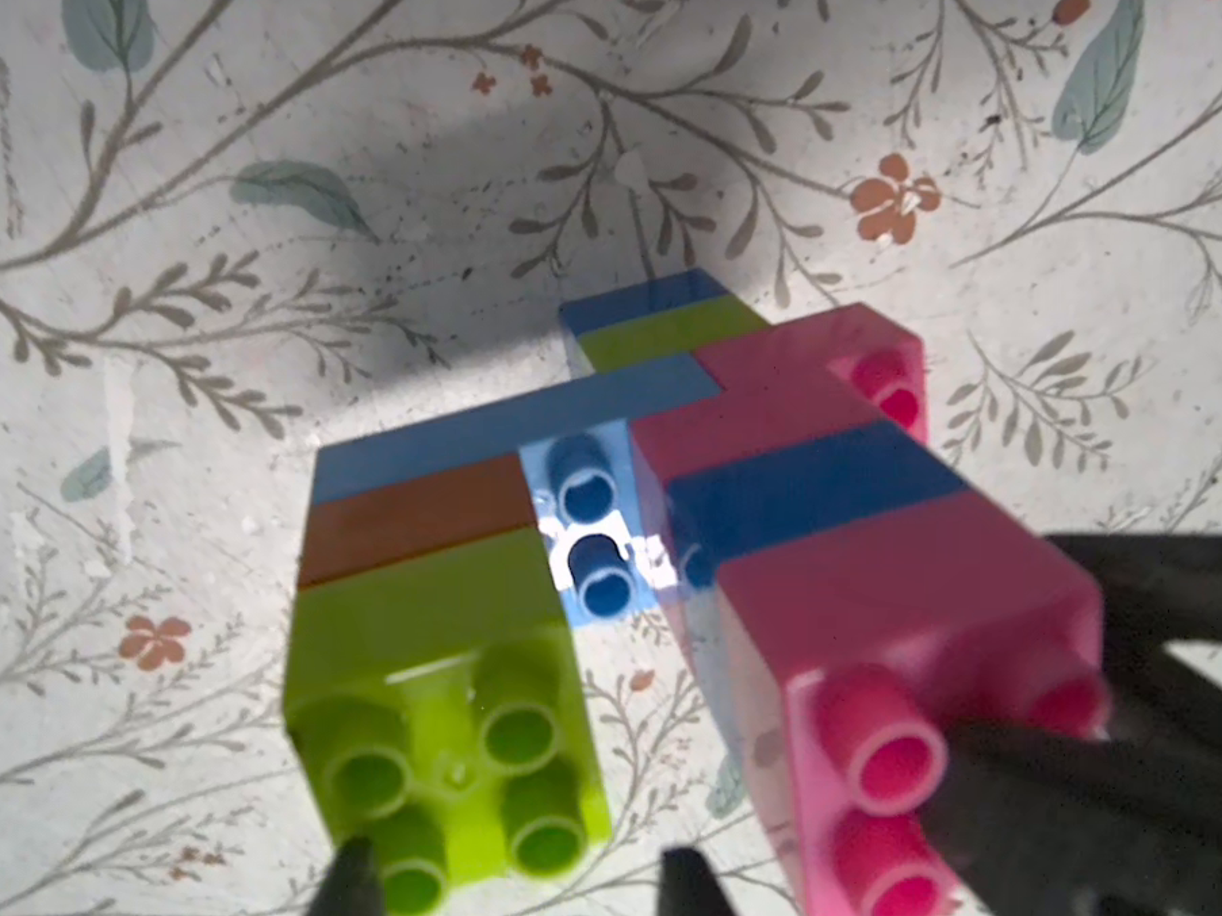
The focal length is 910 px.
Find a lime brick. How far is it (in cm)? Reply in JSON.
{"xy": [433, 681], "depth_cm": 9.6}
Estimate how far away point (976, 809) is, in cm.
8.5
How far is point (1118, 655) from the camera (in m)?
0.105
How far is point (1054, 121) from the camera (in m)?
0.194
